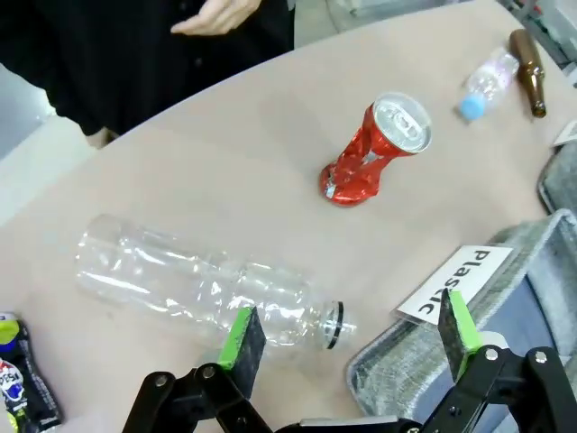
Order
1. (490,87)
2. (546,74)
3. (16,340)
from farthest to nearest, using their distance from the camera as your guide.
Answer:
(546,74) → (490,87) → (16,340)

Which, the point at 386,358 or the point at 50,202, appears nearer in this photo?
the point at 386,358

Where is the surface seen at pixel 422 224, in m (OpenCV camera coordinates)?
(0.145, 0.003, 0.334)

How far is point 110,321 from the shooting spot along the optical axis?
276mm

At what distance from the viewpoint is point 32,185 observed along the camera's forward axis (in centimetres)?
116.7

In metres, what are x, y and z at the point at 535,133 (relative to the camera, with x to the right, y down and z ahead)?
(0.387, -0.137, 0.397)

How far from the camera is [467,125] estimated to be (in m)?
0.38

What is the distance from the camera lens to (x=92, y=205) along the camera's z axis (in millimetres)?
306

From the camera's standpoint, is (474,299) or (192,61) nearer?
(474,299)

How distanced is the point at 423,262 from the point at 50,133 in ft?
5.41

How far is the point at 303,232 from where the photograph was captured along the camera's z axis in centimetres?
32.0

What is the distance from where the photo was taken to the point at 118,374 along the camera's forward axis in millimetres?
263

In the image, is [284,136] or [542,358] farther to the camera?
[284,136]

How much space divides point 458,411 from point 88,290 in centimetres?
32.6

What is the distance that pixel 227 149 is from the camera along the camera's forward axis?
1.104 ft

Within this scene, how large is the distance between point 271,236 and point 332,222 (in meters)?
0.06

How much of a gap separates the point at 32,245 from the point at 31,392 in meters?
0.16

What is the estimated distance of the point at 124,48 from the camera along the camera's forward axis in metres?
0.34

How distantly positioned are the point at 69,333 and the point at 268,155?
0.921 feet

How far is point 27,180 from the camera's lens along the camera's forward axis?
116.9cm

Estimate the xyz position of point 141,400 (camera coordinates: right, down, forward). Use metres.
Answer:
(-0.044, 0.054, 0.082)

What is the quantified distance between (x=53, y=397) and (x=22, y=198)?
4.452ft

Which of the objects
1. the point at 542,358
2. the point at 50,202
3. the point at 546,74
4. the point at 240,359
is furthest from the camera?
the point at 546,74
